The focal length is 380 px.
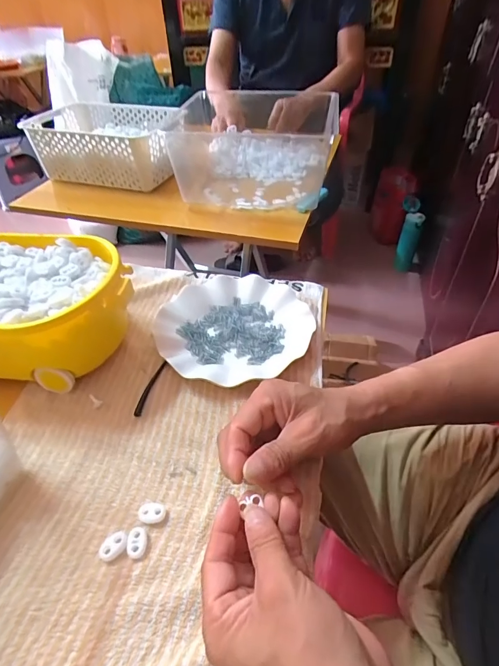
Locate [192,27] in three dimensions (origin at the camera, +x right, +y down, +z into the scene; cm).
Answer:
(-21.3, -114.4, 142.9)

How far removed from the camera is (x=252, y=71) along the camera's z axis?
120.6 cm

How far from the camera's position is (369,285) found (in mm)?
1364

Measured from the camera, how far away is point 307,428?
28.7 centimetres

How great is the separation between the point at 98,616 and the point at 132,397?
0.624 feet

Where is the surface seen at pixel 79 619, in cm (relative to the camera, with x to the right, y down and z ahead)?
(-12.1, 20.5, 27.2)

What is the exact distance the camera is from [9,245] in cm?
45.5

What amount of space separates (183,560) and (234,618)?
95 millimetres

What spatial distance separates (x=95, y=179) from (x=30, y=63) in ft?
6.220

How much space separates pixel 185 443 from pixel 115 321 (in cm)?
14.6

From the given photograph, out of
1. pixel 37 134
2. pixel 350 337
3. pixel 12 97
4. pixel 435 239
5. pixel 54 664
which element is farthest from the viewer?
pixel 12 97

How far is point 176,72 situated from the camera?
1.610 metres

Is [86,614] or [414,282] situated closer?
[86,614]

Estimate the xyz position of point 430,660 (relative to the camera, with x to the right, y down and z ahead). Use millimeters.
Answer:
(146, 265, 309)

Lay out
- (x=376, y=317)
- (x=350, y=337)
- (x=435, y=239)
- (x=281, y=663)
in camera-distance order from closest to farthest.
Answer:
(x=281, y=663)
(x=350, y=337)
(x=376, y=317)
(x=435, y=239)

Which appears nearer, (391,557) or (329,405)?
(329,405)

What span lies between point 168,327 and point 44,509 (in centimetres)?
22.3

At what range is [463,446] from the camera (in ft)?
1.333

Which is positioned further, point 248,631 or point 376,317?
point 376,317

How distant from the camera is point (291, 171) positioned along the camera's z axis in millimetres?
835

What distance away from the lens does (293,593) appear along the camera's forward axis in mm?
207

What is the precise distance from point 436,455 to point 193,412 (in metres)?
0.261

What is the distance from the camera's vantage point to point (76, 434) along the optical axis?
14.89 inches
